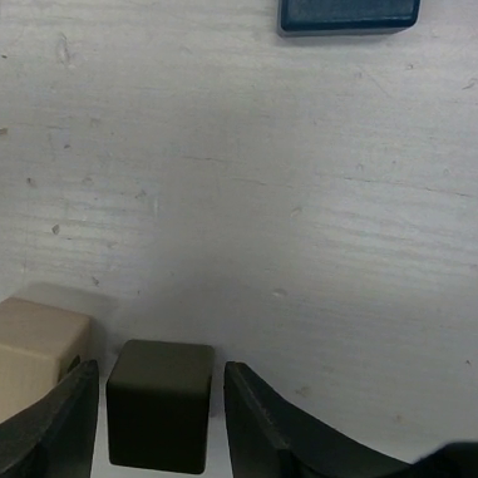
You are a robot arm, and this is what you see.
### Tap the pale tan wooden cube at [20, 355] on its right side, camera view. Does the pale tan wooden cube at [20, 355] end up closer or farther, relative to the small dark grey wooden cube at [159, 407]?
farther

### Is there more horizontal room between the pale tan wooden cube at [20, 355] and the left edge of the photo than between it and the right edge?
no

